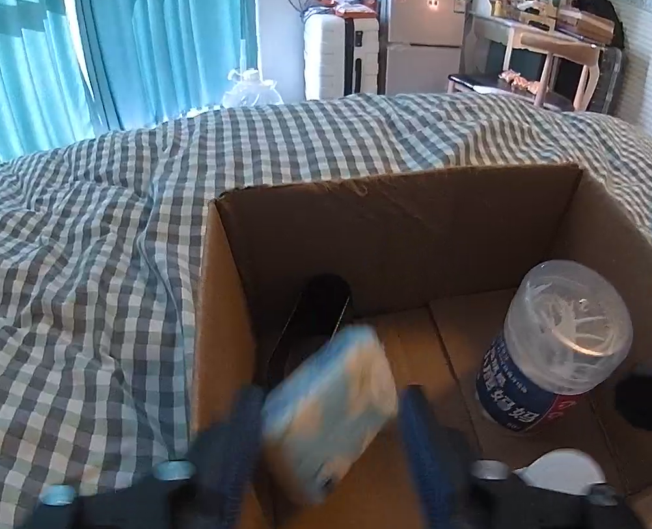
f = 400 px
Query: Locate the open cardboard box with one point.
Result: (397, 232)
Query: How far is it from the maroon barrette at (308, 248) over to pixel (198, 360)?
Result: The camera can't see the maroon barrette from here.
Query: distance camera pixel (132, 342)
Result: 235 mm
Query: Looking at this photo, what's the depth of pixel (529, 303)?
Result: 157 mm
